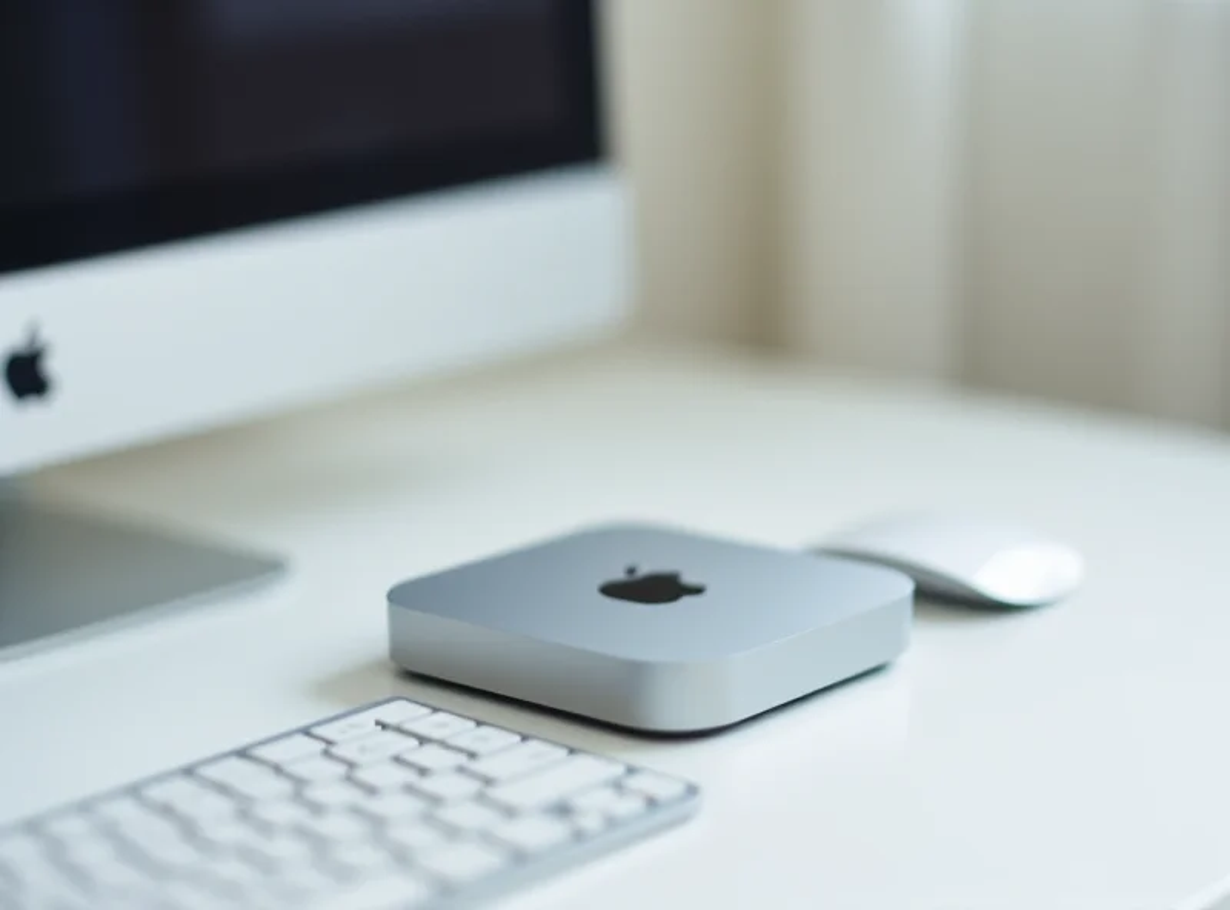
Relative to the camera, the magic mouse @ (966, 557) sits at a depth of 117.0 centimeters.
The range from the camera to the mac mini @ (652, 626) is 105.0 centimeters.
The distance between the lens and the point at (31, 606) is 118.9 centimeters.
The scene depth at the point at (1115, 466) is 139.9 centimeters.
The point at (291, 243) appears at a camera distance of 128.3 centimeters.
The straight-line distance between the point at (31, 606) and the magic mouse @ (966, 557) is 40.0 centimeters.
The range from the camera to the point at (466, 646) is 107.0 centimeters.
